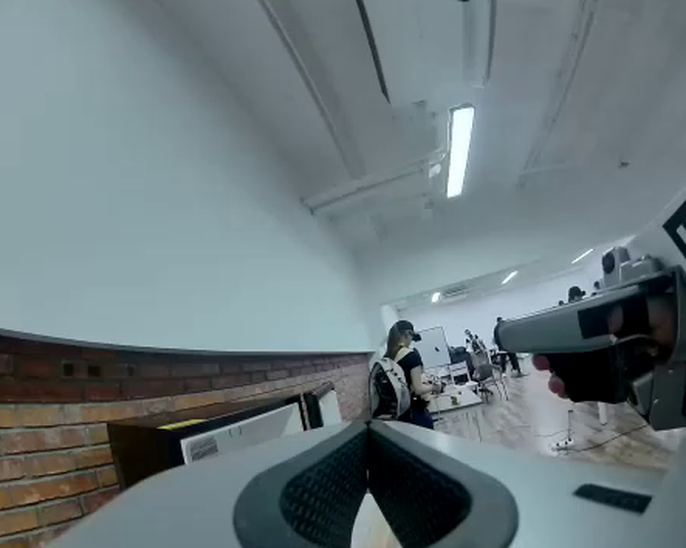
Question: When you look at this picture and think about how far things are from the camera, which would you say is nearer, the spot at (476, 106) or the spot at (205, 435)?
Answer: The spot at (205, 435)

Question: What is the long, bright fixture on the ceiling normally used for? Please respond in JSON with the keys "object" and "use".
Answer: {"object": "ceiling light", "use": "illuminating the room"}

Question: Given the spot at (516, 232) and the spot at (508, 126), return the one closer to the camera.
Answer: The spot at (508, 126)

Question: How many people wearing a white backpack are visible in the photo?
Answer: There is one person wearing a white backpack.

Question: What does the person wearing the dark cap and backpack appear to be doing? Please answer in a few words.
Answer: Standing at a work table

